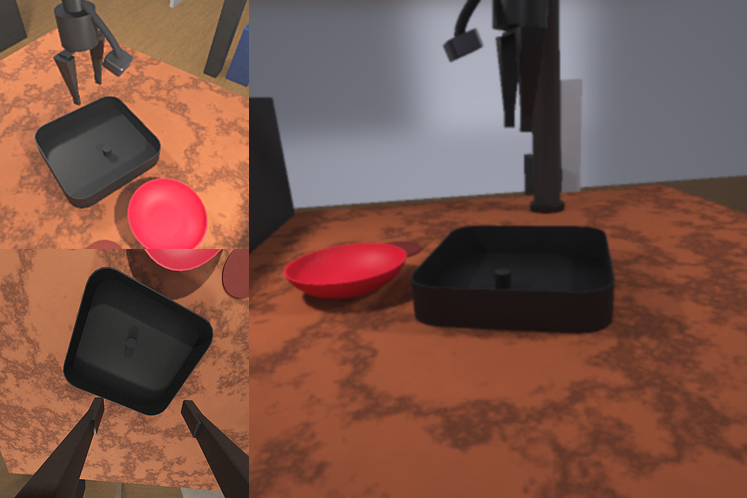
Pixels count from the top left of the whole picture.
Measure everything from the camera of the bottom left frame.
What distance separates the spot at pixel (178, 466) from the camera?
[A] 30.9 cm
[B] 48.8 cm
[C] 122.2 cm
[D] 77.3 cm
B
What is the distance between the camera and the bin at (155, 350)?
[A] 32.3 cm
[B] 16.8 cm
A
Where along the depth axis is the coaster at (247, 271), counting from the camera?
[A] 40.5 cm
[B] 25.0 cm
B
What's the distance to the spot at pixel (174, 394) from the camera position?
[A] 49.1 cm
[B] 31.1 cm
B
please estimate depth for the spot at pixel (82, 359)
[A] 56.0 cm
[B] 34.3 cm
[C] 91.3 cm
B
